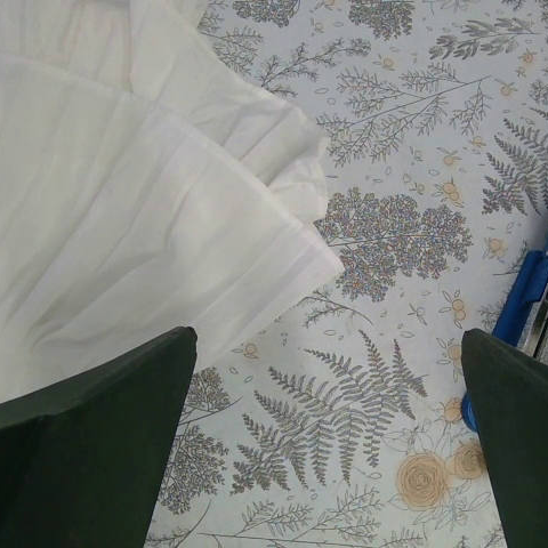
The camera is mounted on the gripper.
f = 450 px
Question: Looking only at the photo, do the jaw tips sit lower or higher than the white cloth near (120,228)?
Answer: The jaw tips are lower in the photo.

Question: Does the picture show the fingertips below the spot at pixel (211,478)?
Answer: No.

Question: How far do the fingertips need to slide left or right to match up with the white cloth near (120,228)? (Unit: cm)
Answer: That's 13.7 cm to the left.

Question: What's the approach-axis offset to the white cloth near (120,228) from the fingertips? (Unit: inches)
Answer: 5.1 in along the approach axis.

